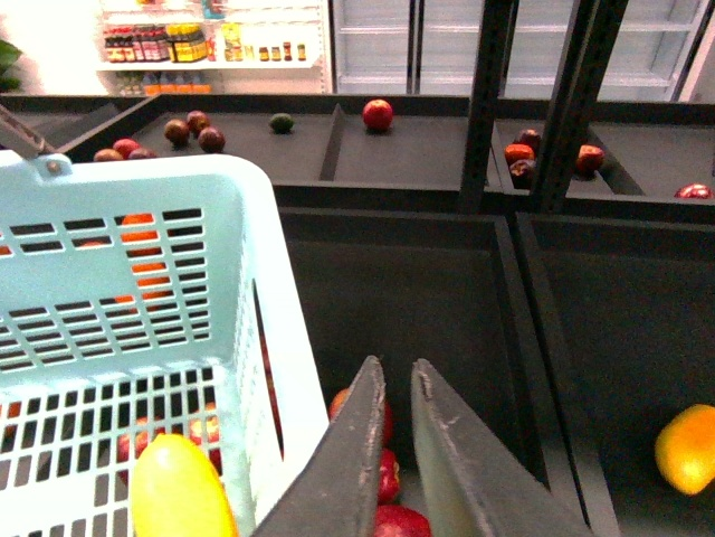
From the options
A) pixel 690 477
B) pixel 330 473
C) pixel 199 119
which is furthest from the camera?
pixel 199 119

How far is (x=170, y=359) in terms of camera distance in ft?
1.274

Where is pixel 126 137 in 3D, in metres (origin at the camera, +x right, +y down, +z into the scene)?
(-0.750, -0.443, 1.432)

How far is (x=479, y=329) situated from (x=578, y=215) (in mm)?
359

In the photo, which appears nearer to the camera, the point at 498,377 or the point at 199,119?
the point at 498,377

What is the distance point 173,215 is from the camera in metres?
0.314

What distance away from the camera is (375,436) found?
7.4 cm

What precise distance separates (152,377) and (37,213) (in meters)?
0.171

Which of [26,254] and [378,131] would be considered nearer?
[26,254]

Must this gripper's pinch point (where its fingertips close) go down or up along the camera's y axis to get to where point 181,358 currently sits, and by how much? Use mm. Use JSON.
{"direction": "down", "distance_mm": 52}

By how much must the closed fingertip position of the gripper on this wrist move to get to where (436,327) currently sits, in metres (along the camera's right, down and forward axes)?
(0.118, 0.064, 0.620)

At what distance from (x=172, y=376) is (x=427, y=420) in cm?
36.0

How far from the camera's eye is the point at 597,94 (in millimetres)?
724

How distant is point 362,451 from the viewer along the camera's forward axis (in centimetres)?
6.9

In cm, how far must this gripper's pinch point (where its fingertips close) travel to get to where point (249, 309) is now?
19.8

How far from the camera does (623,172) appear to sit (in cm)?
102.4

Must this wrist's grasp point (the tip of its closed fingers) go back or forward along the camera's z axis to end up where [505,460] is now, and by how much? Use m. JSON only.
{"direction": "back", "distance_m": 0.032}

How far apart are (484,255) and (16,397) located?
0.745 meters

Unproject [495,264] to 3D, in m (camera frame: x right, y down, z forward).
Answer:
(0.250, -0.017, 0.810)

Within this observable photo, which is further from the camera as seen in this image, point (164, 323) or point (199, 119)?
point (199, 119)

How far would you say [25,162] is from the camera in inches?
9.91

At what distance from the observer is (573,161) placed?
79.9 centimetres

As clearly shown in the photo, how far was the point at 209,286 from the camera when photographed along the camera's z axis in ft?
1.128

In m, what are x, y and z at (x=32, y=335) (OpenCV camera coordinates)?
(-0.247, 0.046, 0.334)

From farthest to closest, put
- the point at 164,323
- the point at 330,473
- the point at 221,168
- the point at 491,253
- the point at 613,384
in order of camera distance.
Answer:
the point at 491,253
the point at 613,384
the point at 164,323
the point at 221,168
the point at 330,473

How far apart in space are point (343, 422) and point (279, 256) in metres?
0.179

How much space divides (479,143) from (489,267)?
23.0 centimetres
